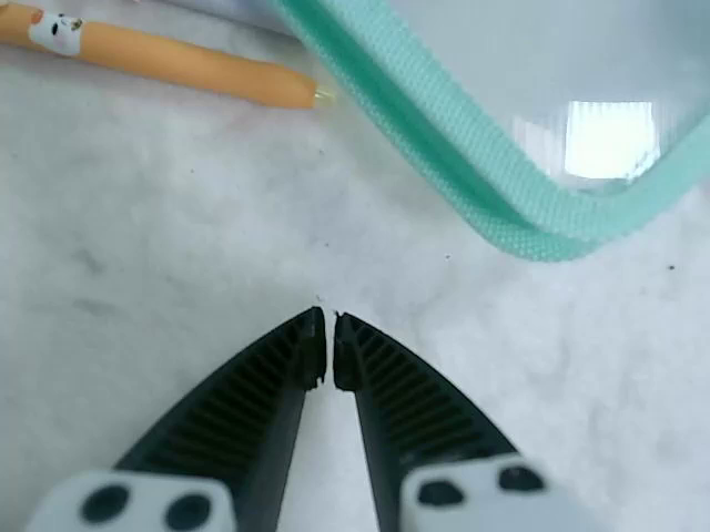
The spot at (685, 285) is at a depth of 17cm.
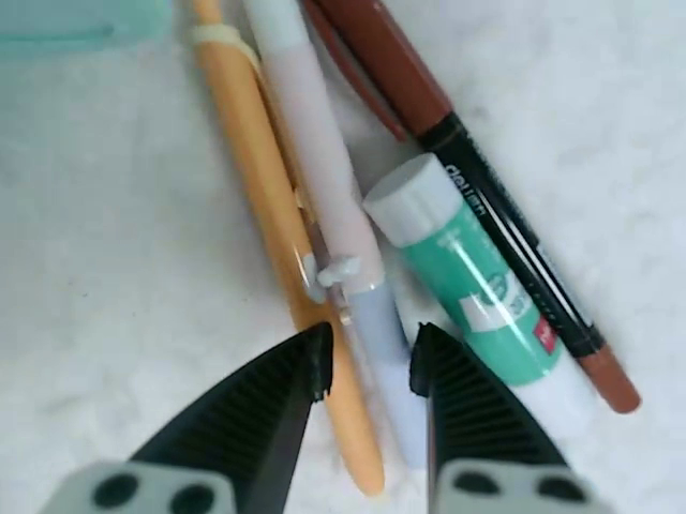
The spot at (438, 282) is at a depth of 13cm.
